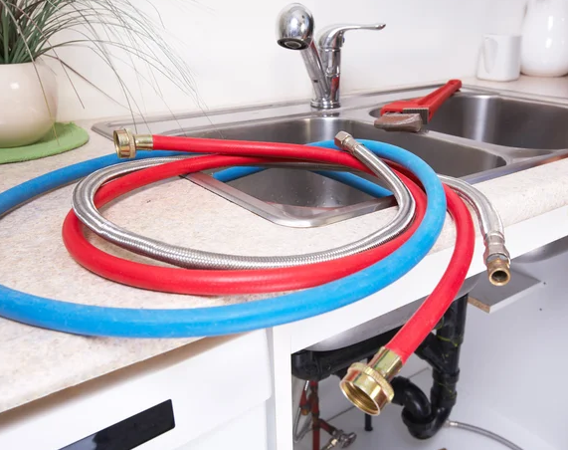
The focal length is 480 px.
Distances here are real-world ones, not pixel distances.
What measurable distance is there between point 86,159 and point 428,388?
136 cm

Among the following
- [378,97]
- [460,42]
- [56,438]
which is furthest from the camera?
[460,42]

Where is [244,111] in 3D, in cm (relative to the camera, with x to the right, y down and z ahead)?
(-9, -26, 110)

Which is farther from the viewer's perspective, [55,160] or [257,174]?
[257,174]

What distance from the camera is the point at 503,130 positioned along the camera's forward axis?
125 centimetres

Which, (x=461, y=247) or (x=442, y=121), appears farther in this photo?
(x=442, y=121)

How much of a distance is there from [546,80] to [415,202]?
1247 mm

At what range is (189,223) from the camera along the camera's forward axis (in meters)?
0.51

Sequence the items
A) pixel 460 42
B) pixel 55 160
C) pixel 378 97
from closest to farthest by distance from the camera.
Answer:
1. pixel 55 160
2. pixel 378 97
3. pixel 460 42

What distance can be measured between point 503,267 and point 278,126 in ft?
2.31

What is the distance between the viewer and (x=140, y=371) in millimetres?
382

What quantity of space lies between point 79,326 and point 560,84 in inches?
59.5

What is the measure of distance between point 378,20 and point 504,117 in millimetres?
429

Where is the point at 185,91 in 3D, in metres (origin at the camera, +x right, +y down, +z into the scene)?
(-0.22, -0.30, 1.09)

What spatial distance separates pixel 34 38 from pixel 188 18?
1.29 feet

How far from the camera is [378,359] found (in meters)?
0.30

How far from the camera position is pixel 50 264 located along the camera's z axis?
429mm

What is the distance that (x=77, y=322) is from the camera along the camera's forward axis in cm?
33

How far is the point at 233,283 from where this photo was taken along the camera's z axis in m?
0.37

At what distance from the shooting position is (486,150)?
0.76 metres

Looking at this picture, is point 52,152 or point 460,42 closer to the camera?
point 52,152

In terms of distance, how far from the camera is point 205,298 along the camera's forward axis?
15.1 inches

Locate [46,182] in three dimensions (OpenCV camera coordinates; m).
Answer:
(-0.29, -0.05, 0.58)
